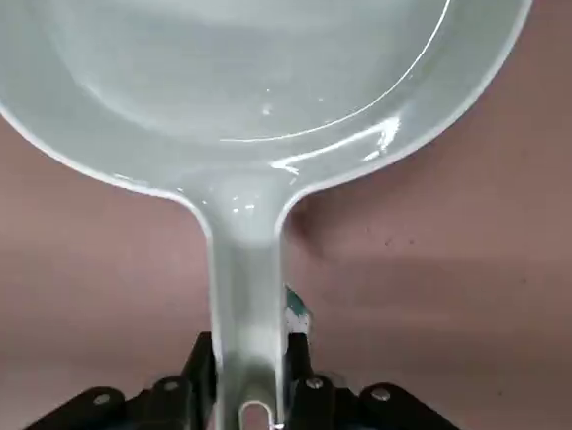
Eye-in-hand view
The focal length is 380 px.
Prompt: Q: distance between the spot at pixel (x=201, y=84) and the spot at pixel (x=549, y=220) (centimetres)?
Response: That's roughly 21.5 centimetres.

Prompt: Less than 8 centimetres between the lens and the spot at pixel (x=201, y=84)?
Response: No.

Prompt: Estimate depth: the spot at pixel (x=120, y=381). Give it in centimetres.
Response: Depth: 29.6 centimetres.

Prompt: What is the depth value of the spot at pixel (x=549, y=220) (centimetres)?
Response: Close to 23.2 centimetres.

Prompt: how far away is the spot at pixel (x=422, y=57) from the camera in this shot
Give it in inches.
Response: Approximately 6.9 inches.

